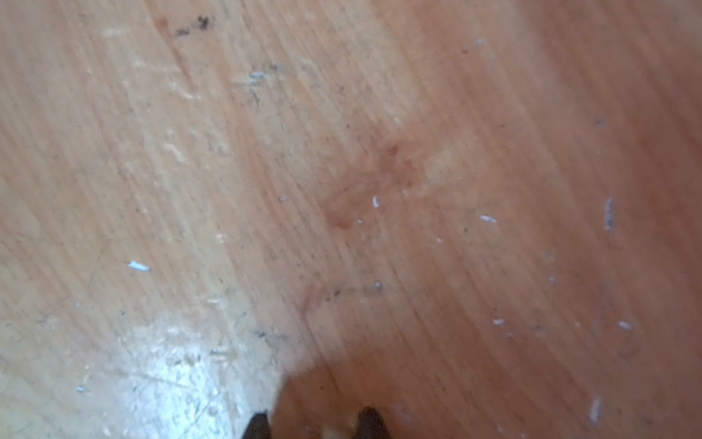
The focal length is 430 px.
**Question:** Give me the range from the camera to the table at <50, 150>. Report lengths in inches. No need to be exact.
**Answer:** 4 inches

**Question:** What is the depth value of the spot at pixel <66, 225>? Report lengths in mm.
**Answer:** 108 millimetres

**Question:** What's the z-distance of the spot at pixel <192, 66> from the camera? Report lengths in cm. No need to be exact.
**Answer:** 11 centimetres

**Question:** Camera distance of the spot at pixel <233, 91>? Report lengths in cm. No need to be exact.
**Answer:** 11 centimetres

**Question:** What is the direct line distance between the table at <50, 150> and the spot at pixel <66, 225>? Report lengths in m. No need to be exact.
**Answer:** 0.02 metres

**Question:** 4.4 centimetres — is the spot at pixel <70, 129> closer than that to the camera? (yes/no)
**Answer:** no

